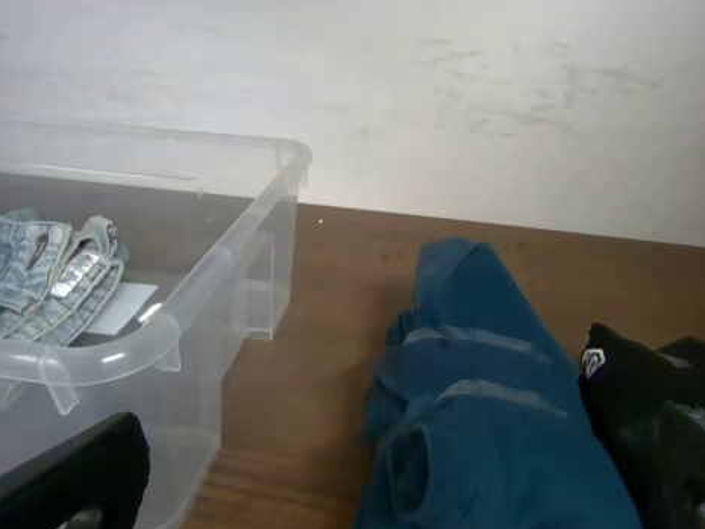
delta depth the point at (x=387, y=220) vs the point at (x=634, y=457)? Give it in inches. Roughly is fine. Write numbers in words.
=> fourteen inches
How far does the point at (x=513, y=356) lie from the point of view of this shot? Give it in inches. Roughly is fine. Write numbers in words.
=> eleven inches
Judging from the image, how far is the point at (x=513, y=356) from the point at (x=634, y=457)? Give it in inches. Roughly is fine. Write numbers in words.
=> three inches
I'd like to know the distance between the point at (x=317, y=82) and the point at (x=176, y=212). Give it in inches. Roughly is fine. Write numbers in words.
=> nine inches
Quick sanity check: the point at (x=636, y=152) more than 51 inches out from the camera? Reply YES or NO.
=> NO
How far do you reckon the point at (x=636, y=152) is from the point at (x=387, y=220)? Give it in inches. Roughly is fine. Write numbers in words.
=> twelve inches
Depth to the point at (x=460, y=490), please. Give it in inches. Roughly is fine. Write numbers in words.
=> seven inches
